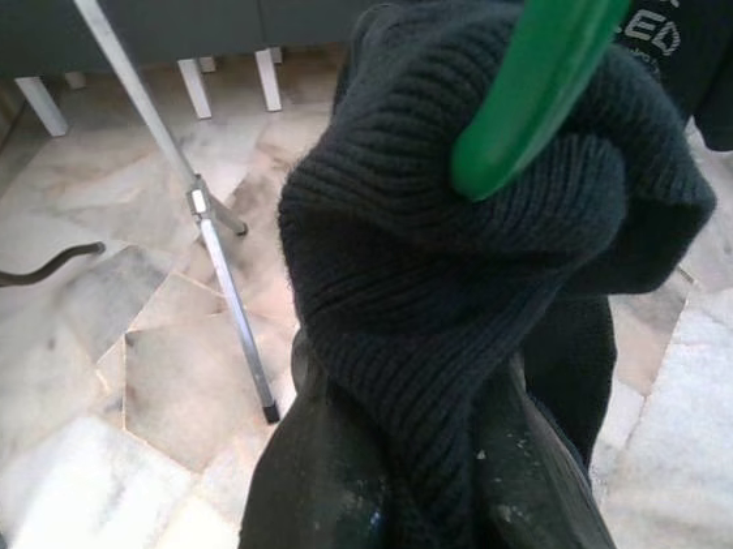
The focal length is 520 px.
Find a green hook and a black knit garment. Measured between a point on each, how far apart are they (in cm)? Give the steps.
Green hook: pixel (561, 38), depth ≈ 6.4 cm
Black knit garment: pixel (423, 283), depth ≈ 6.0 cm
Offset across the image ≈ 3.6 cm
Depth offset = 6.4 − 6.0 = 0.4 cm
Total distance = √(offset across the image² + depth offset²) = √(3.6² + 0.4²) = 3.6 cm
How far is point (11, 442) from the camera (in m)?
0.89
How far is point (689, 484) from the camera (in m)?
0.79
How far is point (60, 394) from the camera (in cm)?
93.9
